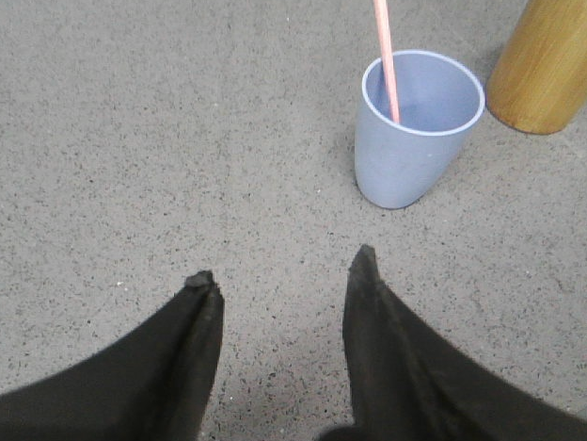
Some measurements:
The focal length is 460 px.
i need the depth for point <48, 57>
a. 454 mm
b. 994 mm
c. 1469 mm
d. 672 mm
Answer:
a. 454 mm
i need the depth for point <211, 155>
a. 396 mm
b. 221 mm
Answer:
a. 396 mm
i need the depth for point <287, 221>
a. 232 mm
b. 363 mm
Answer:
b. 363 mm
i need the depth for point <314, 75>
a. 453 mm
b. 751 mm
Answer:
a. 453 mm
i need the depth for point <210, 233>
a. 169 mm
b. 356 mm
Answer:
b. 356 mm
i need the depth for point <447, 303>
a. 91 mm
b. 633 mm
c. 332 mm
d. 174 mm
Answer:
c. 332 mm
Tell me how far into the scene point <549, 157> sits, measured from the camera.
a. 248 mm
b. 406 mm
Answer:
b. 406 mm
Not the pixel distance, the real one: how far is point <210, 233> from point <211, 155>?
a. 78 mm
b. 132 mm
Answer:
a. 78 mm
